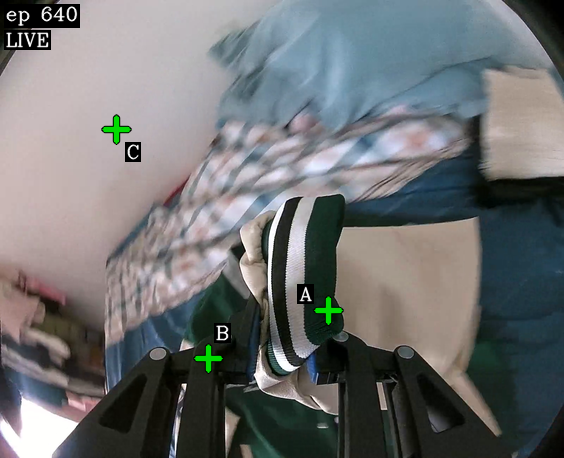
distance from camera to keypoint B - 61 mm
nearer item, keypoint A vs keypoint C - keypoint A
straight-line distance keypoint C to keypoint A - 1319 mm
